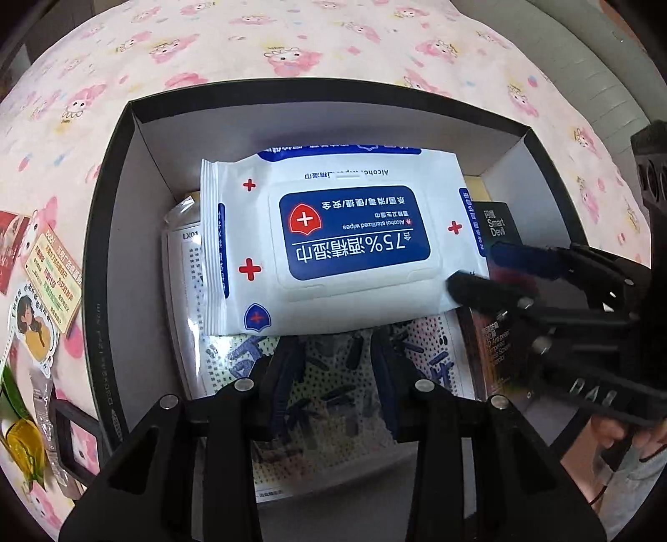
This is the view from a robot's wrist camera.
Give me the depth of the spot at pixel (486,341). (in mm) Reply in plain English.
The depth of the spot at pixel (486,341) is 150 millimetres.
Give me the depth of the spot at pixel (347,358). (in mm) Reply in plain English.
The depth of the spot at pixel (347,358) is 130 millimetres.
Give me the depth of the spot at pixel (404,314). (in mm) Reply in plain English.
The depth of the spot at pixel (404,314) is 124 millimetres.
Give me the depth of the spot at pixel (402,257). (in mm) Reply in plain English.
The depth of the spot at pixel (402,257) is 123 millimetres.
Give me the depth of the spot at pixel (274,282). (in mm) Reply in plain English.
The depth of the spot at pixel (274,282) is 113 millimetres.
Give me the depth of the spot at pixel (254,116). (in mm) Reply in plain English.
The depth of the spot at pixel (254,116) is 110 millimetres.
